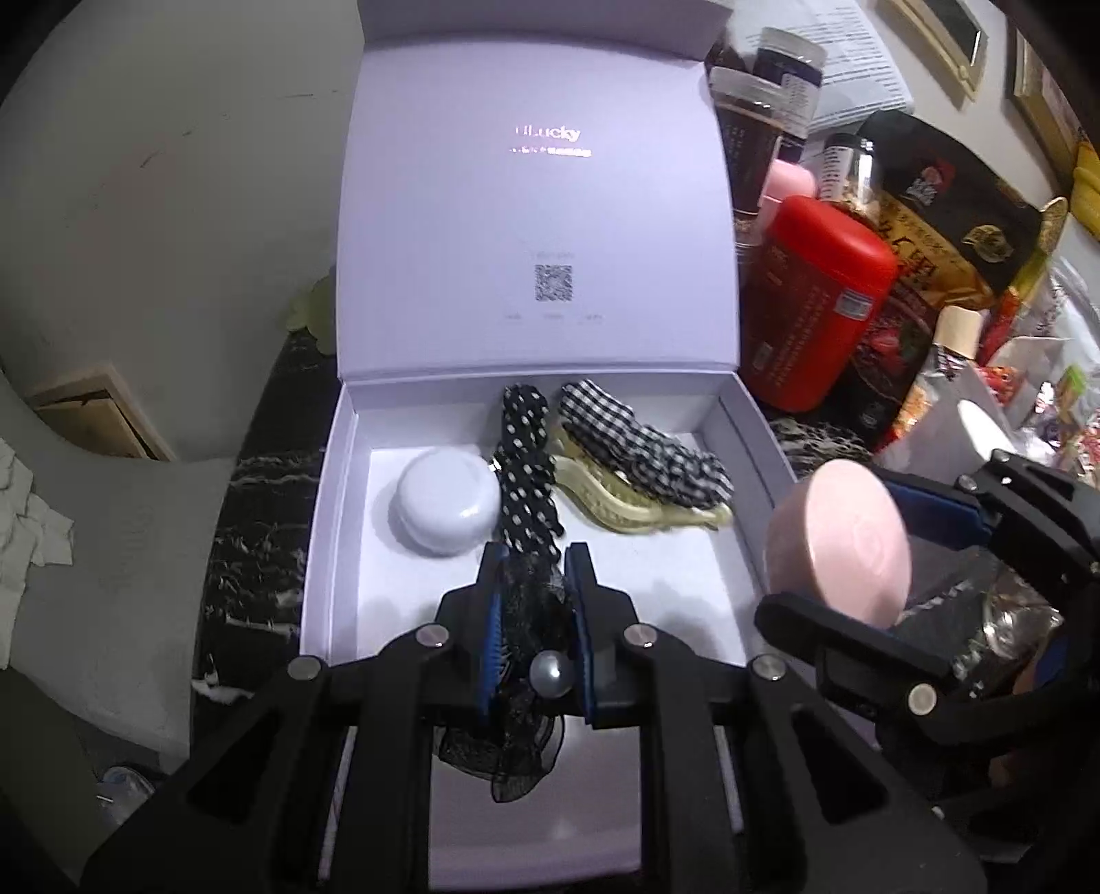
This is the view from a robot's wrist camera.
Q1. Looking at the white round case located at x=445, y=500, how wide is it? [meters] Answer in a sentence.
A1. The physical width of the white round case located at x=445, y=500 comes out to 0.050 m.

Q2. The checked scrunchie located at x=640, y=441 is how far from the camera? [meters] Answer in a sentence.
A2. From where the picture was taken, the checked scrunchie located at x=640, y=441 is about 0.194 m away.

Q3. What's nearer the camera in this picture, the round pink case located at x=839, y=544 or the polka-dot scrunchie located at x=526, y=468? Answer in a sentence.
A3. Of the round pink case located at x=839, y=544 and the polka-dot scrunchie located at x=526, y=468, nearest the camera position is the round pink case.

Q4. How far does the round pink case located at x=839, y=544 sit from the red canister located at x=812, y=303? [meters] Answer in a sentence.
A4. In the real scene, the red canister located at x=812, y=303 and the round pink case located at x=839, y=544 are separated by 0.212 m, point to point.

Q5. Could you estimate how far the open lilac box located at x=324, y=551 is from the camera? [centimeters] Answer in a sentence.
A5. The open lilac box located at x=324, y=551 sits 15.2 cm from the camera.

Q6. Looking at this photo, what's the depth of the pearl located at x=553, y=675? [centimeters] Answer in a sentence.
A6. The z-distance from the camera to the pearl located at x=553, y=675 is 8.2 cm.

